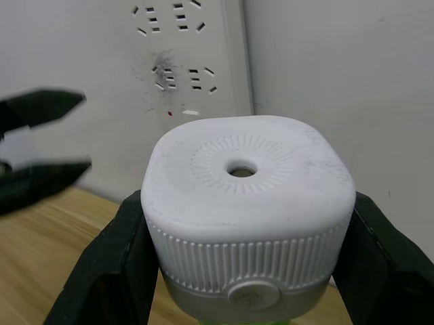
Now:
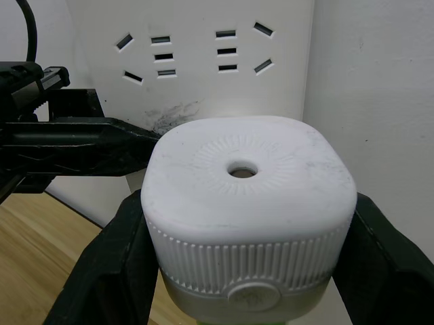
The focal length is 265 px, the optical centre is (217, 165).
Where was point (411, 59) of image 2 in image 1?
out of view
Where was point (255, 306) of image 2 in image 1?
on the gripper
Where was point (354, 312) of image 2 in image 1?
on the gripper
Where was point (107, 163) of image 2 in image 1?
moved
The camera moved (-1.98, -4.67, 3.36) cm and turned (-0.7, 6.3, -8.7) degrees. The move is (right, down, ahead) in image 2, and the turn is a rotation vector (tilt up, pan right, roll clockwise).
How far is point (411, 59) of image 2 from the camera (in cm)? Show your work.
Same point in image 1: out of view, so can't triangulate
Estimated depth ≈ 16.9 cm
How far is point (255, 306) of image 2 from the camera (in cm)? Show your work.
Same point in image 1: it moves with the camera, so can't triangulate
Estimated depth ≈ 6.9 cm
